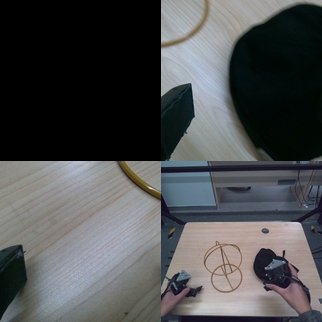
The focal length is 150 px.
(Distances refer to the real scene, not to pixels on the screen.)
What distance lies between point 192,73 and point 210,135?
0.088 metres

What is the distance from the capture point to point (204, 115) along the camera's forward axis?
0.632 ft

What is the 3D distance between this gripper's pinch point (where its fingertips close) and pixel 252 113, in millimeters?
68

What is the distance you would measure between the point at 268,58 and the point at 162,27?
6.64 inches

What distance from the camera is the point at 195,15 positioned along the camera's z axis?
23.8 cm

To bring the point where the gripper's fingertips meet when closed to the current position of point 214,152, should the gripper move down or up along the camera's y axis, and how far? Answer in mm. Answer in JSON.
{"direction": "down", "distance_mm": 83}

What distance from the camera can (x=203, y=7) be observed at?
0.808 ft

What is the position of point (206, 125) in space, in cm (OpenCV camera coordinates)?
(-4.5, 5.9, 18.9)

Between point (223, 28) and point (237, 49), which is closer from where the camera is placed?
point (237, 49)

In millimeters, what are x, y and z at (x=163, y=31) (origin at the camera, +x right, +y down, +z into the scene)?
(-117, -73, 218)

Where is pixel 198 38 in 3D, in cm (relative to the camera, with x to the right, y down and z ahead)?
(-6.7, -6.5, 22.5)

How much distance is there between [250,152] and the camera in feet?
0.621

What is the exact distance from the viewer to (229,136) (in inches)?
7.49

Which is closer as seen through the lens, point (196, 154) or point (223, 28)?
point (196, 154)

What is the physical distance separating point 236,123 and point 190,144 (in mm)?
62

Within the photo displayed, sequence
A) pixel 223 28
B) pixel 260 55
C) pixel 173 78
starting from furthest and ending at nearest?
1. pixel 223 28
2. pixel 173 78
3. pixel 260 55

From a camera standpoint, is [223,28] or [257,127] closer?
[257,127]

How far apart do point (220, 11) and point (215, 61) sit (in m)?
0.095

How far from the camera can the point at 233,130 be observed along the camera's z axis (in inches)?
7.63

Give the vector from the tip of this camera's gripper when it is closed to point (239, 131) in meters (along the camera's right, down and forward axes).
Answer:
(-0.012, 0.062, 0.082)

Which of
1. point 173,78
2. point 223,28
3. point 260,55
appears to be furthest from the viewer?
point 223,28

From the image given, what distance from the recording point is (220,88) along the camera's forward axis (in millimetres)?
208

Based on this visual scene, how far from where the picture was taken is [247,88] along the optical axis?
0.171 metres

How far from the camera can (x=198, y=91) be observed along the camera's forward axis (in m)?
0.200

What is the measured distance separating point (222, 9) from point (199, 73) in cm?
12.6

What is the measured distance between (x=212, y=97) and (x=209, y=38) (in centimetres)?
9.4

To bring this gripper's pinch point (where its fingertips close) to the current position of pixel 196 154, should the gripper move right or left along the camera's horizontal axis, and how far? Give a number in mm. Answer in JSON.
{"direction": "left", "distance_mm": 64}
